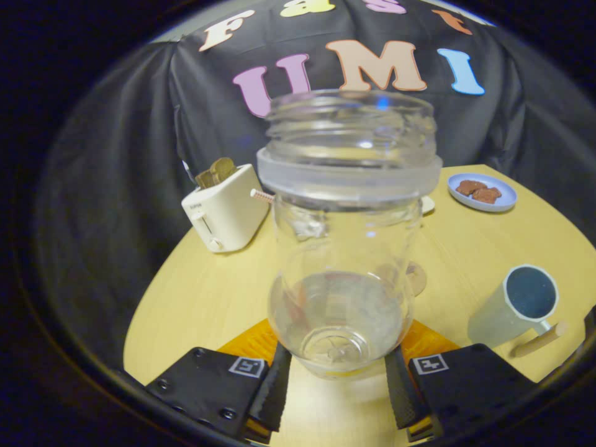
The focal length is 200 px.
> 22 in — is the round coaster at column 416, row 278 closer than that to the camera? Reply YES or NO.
YES
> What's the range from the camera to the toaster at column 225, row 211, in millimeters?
388 mm
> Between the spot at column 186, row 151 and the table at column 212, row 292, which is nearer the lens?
the table at column 212, row 292
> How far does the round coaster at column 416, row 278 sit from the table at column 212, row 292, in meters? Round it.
0.36 m
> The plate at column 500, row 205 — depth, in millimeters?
279 mm
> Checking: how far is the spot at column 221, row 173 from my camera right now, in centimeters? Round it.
44 cm
